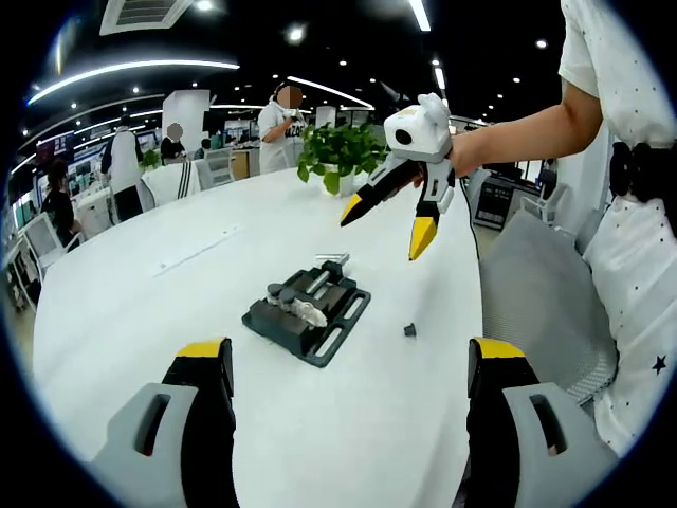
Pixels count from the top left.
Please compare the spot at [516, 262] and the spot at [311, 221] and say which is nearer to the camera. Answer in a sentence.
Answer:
Of the spot at [516, 262] and the spot at [311, 221], the shallower in depth is the spot at [516, 262].
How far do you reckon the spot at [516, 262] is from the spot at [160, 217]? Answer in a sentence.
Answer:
distance from the spot at [516, 262] to the spot at [160, 217] is roughly 43.0 inches
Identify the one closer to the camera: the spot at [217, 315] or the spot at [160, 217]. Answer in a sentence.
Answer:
From the camera's viewpoint, the closer of the spot at [217, 315] and the spot at [160, 217] is the spot at [217, 315].
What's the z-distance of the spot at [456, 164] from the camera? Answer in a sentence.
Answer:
The spot at [456, 164] lies at roughly 10.1 inches from the camera.
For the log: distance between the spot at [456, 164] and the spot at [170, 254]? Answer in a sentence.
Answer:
A string stretched from the spot at [456, 164] to the spot at [170, 254] would measure 23.9 inches.
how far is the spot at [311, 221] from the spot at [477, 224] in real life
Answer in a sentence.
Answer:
The spot at [477, 224] and the spot at [311, 221] are 114.0 inches apart.
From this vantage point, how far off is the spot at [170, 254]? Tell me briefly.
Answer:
The camera depth at the spot at [170, 254] is 16.6 inches.
